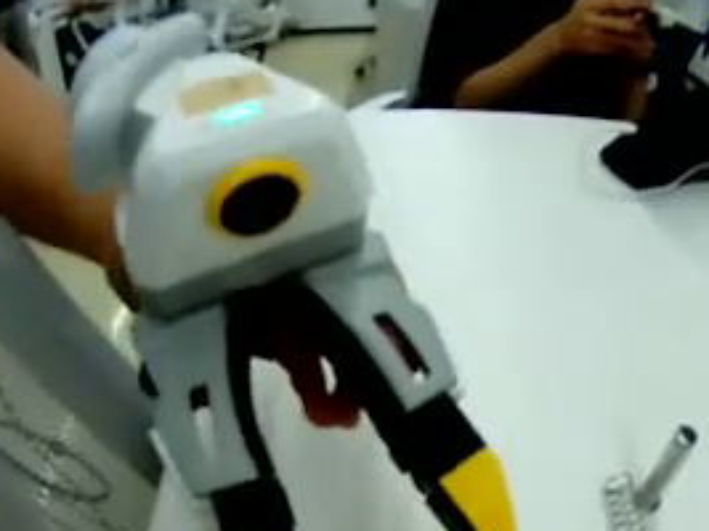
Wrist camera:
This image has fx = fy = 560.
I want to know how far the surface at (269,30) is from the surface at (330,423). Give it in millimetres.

2672

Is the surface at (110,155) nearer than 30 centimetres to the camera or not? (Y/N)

Y

